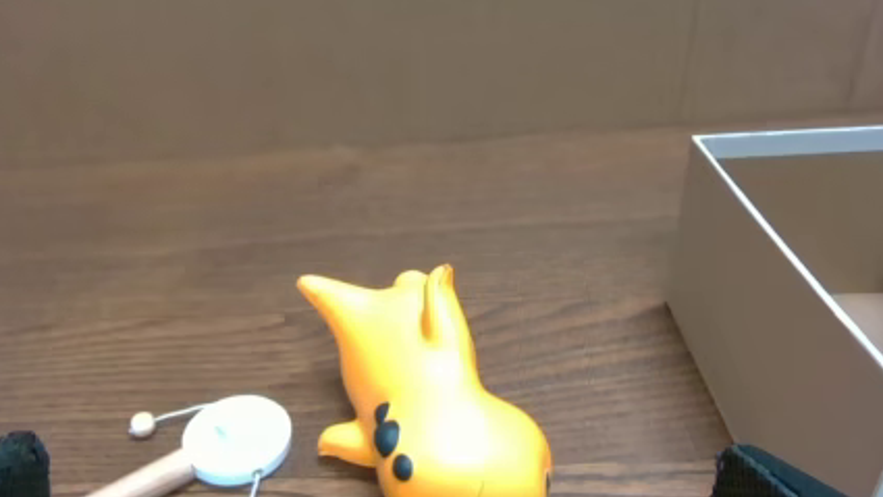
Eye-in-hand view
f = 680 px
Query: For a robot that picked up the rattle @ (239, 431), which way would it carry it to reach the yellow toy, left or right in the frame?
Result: right
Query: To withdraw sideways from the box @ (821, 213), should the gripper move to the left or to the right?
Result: left
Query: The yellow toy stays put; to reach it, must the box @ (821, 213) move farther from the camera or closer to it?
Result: closer
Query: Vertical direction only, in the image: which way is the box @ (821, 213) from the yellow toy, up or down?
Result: up
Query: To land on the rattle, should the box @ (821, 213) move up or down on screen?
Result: down
